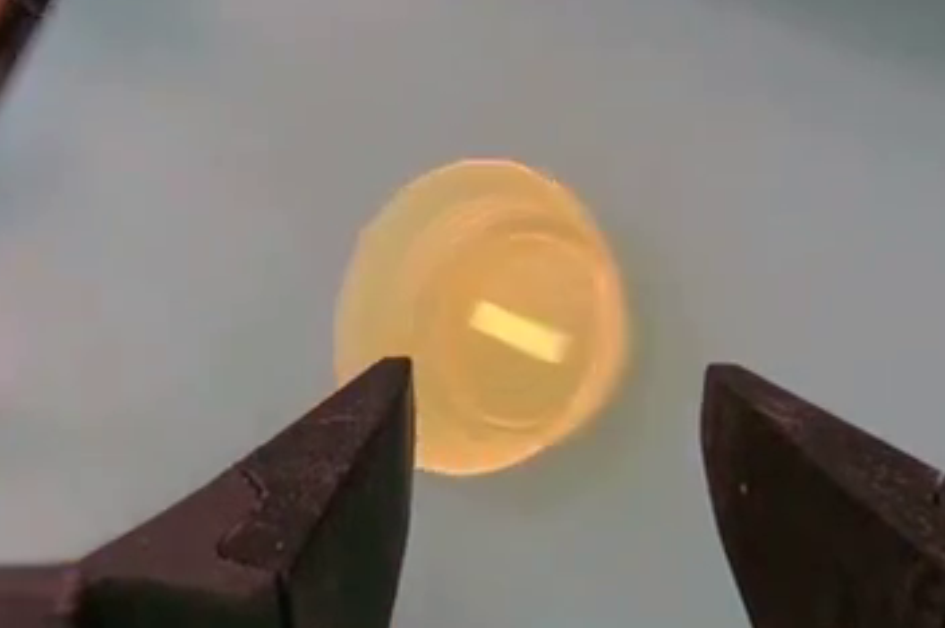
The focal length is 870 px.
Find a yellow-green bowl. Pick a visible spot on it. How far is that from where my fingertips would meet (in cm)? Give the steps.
Where the fingertips would meet: pixel (561, 394), depth: about 10.9 cm
Yellow-green bowl: pixel (481, 318), depth: about 37.2 cm
Forward = object depth - fingertip depth = 37.2 - 10.9 = 26.3 cm
Right of the fingertips: about -0.8 cm
Down from the fingertips: about 1.2 cm
Distance = sqrt(forward^2 + right^2 + down^2) = sqrt(26.3^2 + (-0.8)^2 + 1.2^2) = 26.3 cm
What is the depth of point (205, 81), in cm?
53.3
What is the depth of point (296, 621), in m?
0.061
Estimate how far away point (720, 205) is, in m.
0.341
